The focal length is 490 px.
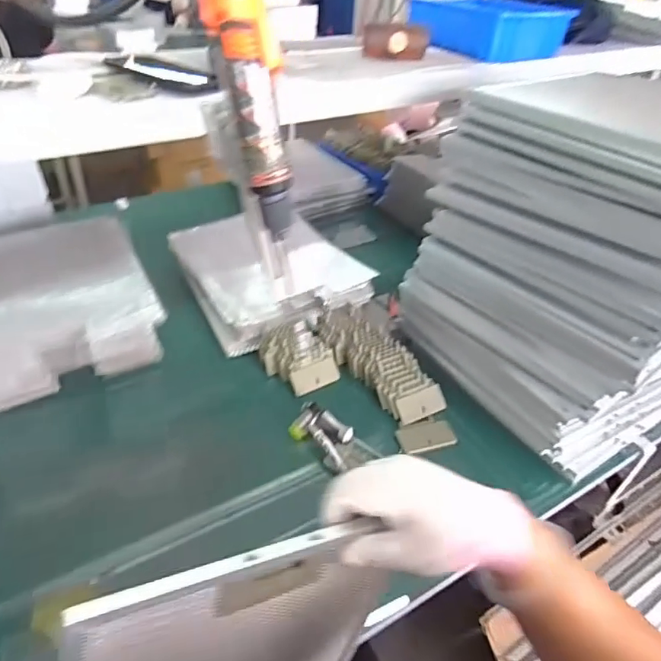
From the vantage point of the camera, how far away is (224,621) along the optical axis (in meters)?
0.485

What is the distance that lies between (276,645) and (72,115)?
60.8cm

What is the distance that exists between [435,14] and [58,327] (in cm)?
81.2

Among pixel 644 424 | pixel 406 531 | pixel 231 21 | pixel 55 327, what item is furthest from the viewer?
pixel 644 424

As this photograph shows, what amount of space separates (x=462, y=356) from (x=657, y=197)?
0.364 meters

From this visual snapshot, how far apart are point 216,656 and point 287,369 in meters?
0.427

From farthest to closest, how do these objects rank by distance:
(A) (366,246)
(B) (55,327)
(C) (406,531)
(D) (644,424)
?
(A) (366,246) → (D) (644,424) → (B) (55,327) → (C) (406,531)

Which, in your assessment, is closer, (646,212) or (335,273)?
(646,212)

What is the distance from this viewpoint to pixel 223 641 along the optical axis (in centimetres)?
48.4

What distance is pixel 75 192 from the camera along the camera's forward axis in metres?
2.441

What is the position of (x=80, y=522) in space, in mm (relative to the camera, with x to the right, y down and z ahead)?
(-495, 375, 965)

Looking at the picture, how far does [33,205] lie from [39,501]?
571 mm

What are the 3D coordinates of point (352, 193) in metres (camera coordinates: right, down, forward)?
(0.057, -0.376, 1.322)

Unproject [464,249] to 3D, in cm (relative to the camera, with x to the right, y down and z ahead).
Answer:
(19.4, -12.0, 72.8)

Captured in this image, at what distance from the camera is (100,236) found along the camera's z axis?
88.8cm

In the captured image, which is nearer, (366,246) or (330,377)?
(330,377)

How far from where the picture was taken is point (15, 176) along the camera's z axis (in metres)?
0.857

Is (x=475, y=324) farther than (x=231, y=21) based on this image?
Yes

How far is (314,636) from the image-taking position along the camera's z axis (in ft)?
1.696

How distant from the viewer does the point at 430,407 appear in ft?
2.665

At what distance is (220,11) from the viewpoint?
29.4 centimetres

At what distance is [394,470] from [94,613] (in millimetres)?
232

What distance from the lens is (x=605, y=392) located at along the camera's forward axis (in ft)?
2.102
